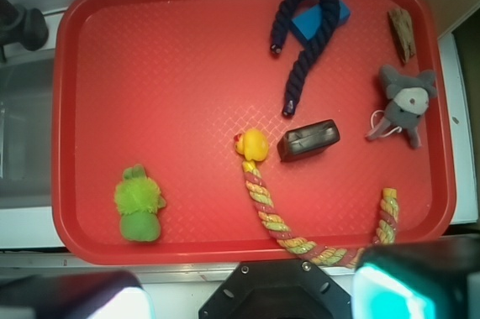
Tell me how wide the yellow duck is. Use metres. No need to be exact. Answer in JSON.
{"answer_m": 0.03}
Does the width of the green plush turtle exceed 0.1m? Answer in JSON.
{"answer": false}
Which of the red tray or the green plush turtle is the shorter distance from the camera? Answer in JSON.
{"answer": "green plush turtle"}
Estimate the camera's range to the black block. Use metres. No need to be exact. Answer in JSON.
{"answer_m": 0.26}
